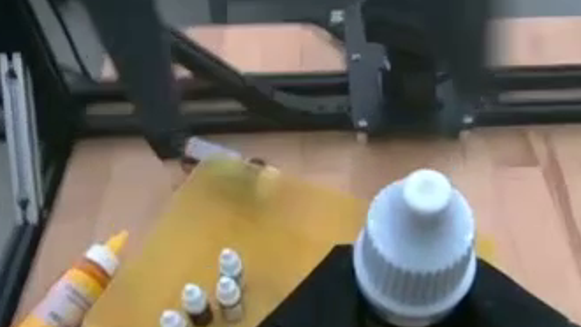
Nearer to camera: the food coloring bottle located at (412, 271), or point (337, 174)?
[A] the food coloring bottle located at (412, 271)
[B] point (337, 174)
A
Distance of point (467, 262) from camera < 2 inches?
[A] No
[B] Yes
A
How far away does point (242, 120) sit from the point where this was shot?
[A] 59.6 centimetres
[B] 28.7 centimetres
A
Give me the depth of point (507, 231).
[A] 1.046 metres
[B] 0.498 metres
B
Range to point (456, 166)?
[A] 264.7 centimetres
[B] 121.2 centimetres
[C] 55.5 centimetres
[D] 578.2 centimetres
C
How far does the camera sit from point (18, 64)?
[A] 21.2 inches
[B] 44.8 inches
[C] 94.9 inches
A
